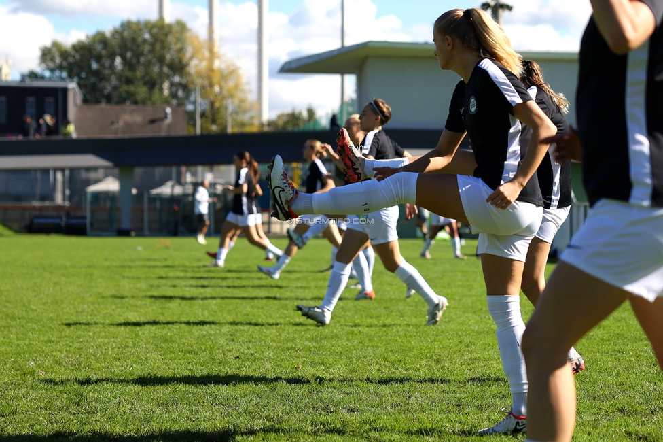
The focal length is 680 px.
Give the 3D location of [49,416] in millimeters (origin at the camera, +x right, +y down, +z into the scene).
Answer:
(-1476, 1024, 3576)

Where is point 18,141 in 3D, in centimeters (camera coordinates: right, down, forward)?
(-1688, -426, 3672)

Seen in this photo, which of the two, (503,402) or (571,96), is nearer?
(503,402)

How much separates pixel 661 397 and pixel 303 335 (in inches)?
120

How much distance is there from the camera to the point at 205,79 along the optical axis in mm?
64438

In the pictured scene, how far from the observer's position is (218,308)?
26.5ft

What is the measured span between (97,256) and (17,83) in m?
38.7

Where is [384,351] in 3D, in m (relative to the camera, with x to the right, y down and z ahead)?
(0.42, 1.03, 5.41)

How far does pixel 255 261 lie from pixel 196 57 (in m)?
51.6

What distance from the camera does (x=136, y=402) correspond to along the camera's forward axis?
12.7ft

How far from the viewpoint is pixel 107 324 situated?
6809mm

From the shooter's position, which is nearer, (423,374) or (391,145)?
(423,374)

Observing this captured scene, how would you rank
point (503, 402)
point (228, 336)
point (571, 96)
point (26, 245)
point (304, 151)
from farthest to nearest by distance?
1. point (571, 96)
2. point (26, 245)
3. point (304, 151)
4. point (228, 336)
5. point (503, 402)

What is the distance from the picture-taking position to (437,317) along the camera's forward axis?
20.5 ft

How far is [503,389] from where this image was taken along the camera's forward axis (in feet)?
13.6

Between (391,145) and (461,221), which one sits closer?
(461,221)

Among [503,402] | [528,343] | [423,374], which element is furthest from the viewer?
[423,374]

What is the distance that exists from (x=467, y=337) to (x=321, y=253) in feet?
42.9

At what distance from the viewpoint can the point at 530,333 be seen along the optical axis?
2238 millimetres

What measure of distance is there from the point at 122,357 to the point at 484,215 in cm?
327

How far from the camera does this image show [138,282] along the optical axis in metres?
11.2

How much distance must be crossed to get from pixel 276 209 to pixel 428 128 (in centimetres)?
3083

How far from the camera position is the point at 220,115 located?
66438mm
